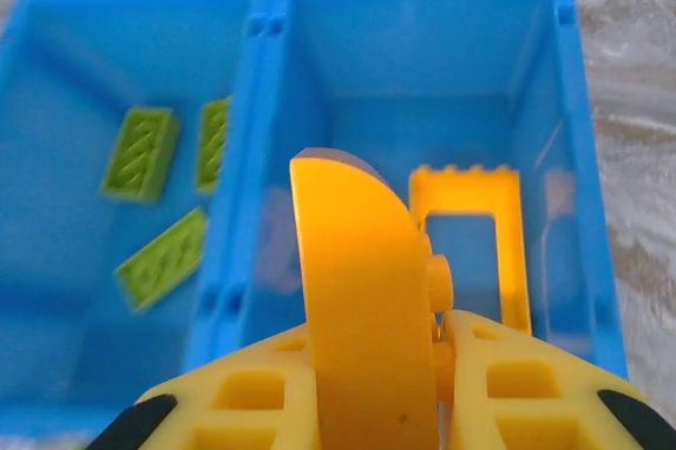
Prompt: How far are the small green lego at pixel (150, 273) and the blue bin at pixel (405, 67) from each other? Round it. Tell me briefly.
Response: approx 8 in

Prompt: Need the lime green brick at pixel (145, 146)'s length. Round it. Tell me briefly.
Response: Around 3 in long.

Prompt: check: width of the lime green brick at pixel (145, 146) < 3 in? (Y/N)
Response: Y.

